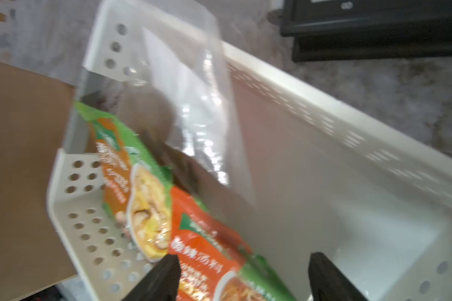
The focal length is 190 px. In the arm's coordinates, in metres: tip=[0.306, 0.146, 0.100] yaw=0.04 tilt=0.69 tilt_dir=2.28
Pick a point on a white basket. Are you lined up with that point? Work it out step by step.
White basket: pixel (414, 224)
Where the gripper would land if it went straight down: (287, 222)
Gap right in the image ≈ 0.085 m
Gap up in the image ≈ 0.009 m
Image right, in the arm's axes = (cos(yaw), sin(yaw)) = (cos(0.04), sin(0.04)) = (0.999, 0.040)
Image up, in the arm's axes = (-sin(yaw), cos(yaw)) = (-0.040, 0.999)
Move = gap right × image right + gap up × image up = 0.085 × (0.999, 0.040) + 0.009 × (-0.040, 0.999) = (0.085, 0.012) m
New position = tip + move = (0.306, 0.146) + (0.085, 0.012) = (0.391, 0.158) m
Length of the move = √(0.085² + 0.012²) = 0.086 m
Lined up (within 0.02 m)? 0.086 ≥ 0.02, so no
